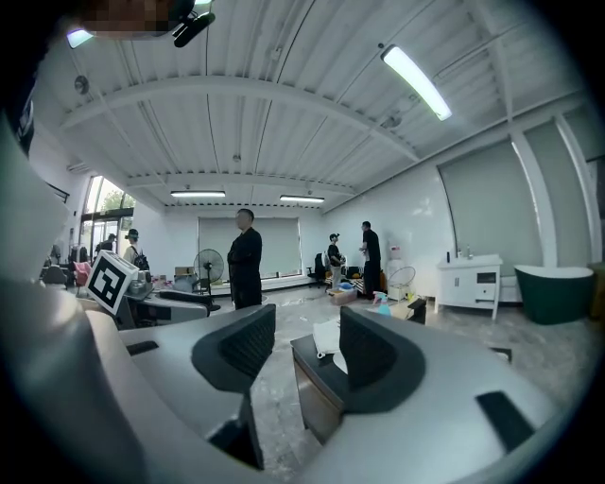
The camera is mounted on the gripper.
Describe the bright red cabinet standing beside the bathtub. The cabinet beside the bathtub is white, not red, and it stands on legs with a basin on top.
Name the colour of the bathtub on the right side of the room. Dark green, with a white interior
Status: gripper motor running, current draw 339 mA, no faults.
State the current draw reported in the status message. 339 mA
I'm trying to tell which is farther from the camera, the point at <396, 153> or the point at <366, 201>. point at <366, 201>
From the camera, how far is the point at <279, 256>? I need it in m. Digits only. 4.81
How far is the standing fan @ <206, 265> from where the picture was taken? I need it in m. Digits only. 2.94
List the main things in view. A gripper's jaws, several people, fans, a bathtub, a white cabinet with a basin, a black-and-white marker, boxes and ceiling lights are in view.
